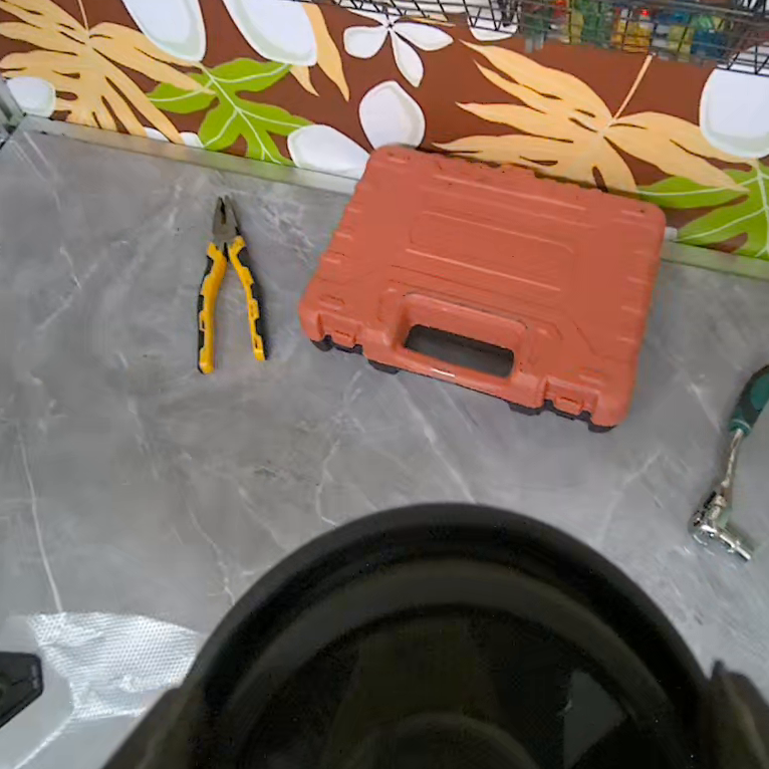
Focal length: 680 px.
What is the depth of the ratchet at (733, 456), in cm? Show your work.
Real span ~ 12.2 cm
Edges: (720, 543), (744, 384)
Apparent span = sqrt((744 - 720)**2 + (543 - 384)**2) = 161 px
Depth = focal length * real span / apparent span = 680 * 12.2 / 161 = 51.5 cm
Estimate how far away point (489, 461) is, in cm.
52.8
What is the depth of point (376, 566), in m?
0.100
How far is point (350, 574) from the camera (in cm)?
10.0
